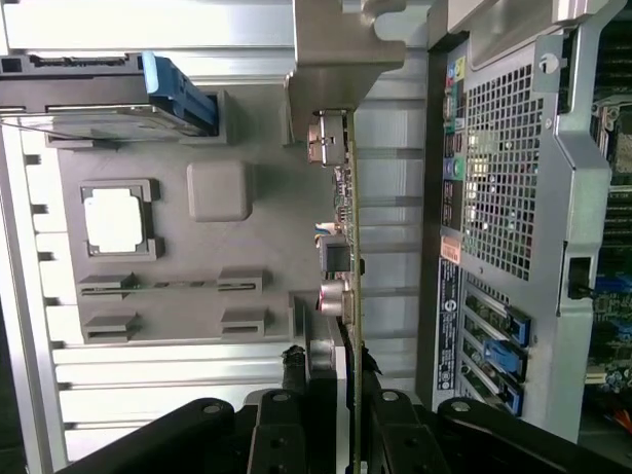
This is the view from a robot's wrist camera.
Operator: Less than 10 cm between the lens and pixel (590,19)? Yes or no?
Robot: no
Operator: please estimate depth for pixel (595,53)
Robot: Looking through the camera, pixel (595,53) is about 18.3 cm away.
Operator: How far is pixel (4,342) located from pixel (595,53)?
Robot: The direct distance between pixel (4,342) and pixel (595,53) works out to 47.0 cm.
